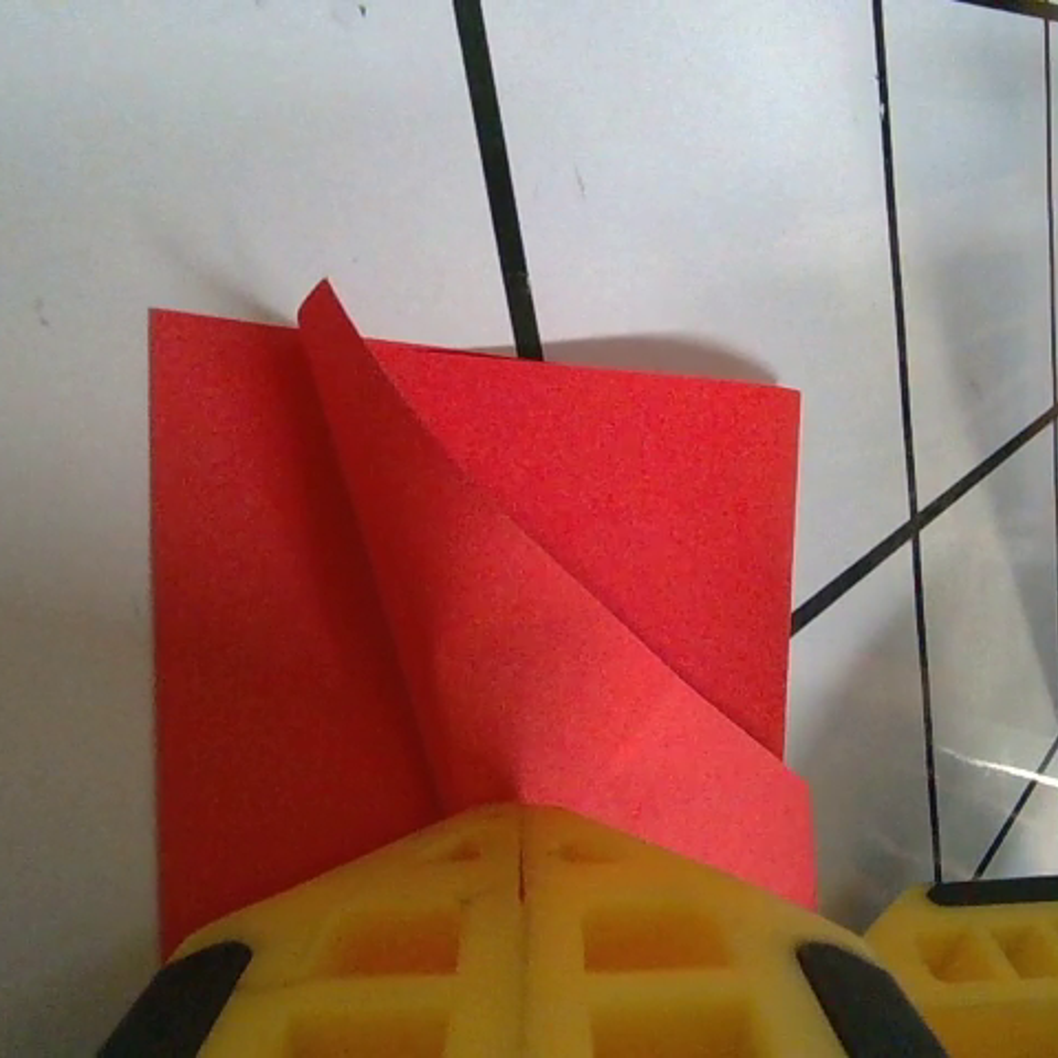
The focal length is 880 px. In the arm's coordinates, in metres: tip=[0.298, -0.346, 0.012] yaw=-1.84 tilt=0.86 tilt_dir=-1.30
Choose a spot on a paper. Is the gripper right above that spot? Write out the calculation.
Paper: at (523, 596)
Where the gripper would land: (485, 841)
Offset right in the image ≈ 0.002 m
Offset up in the image ≈ 0.027 m
Image right, in the arm's axes = (cos(yaw), sin(yaw)) = (cos(-1.84), sin(-1.84)) = (-0.266, -0.964)
Image up, in the arm's axes = (-sin(yaw), cos(yaw)) = (0.964, -0.266)
Move = offset right × image right + offset up × image up = 0.002 × (-0.266, -0.964) + 0.027 × (0.964, -0.266) = (0.025, -0.009) m
New position = tip + move = (0.298, -0.346) + (0.025, -0.009) = (0.323, -0.355) m
Distance to move = √(0.025² + (-0.009)²) = 0.027 m
Lined up (within 0.02 m)? 0.027 ≥ 0.02, so no
